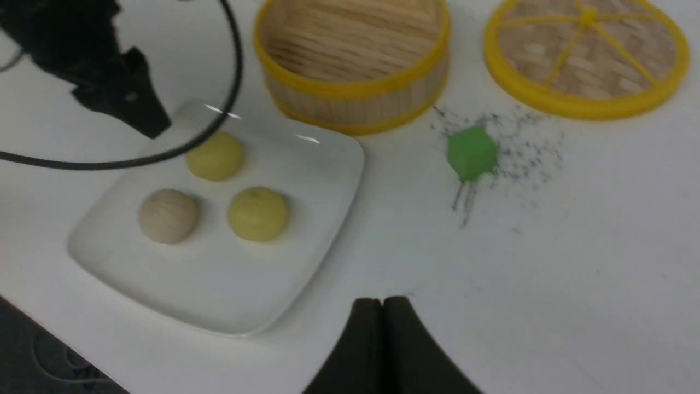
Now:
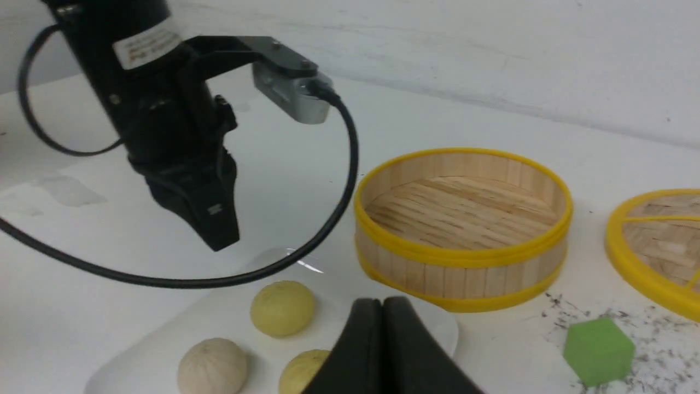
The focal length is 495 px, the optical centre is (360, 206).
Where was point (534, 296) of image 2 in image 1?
[424, 111]
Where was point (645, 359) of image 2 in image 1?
[508, 152]
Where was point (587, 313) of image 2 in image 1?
[466, 120]
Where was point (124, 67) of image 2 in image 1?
moved
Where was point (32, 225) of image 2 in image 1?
out of view
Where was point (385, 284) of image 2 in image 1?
[299, 120]
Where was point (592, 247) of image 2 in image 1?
[473, 56]
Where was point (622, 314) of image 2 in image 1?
[494, 116]
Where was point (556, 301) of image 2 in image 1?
[442, 113]
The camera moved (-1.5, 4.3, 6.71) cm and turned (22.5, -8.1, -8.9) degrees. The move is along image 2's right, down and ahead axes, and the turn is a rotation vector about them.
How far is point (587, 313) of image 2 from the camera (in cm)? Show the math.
Same point in image 1: (466, 120)
Lens distortion: small
Corrected for the turn = (466, 120) rotated by (-22.5, 8.1, 8.9) degrees = (542, 342)
Disparity in x = 542 - 587 = -45 px
Pixels from centre = 542 - 360 = 182 px
Depth = (focal length * move right - pixels from centre * move ahead) / disparity = (495 * (-1.5) - 182 * 6.71) / (-45) = (-742.5 - 1221.22) / (-45) = -1963.72 / (-45) = 43.6 cm
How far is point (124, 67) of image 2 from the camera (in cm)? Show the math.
Same point in image 1: it moved, so can't triangulate
Depth by eye ~ 25.6 cm
